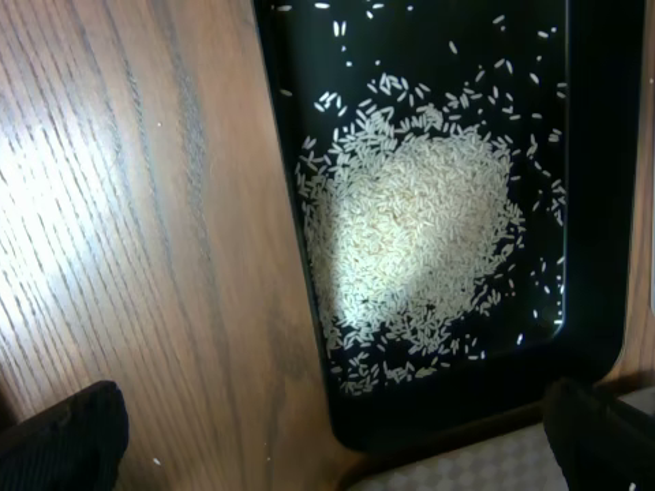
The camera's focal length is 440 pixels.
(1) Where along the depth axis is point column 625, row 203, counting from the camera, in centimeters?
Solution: Roughly 24.9 cm.
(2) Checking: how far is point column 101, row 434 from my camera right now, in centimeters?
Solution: The camera is 9.0 cm from point column 101, row 434.
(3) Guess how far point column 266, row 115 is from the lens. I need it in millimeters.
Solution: About 227 mm from the camera.
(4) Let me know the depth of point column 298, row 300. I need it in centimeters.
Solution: Looks like 26.0 cm.
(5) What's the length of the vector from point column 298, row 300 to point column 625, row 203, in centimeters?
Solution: ~19.6 cm
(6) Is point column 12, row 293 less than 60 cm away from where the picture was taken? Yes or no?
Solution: Yes
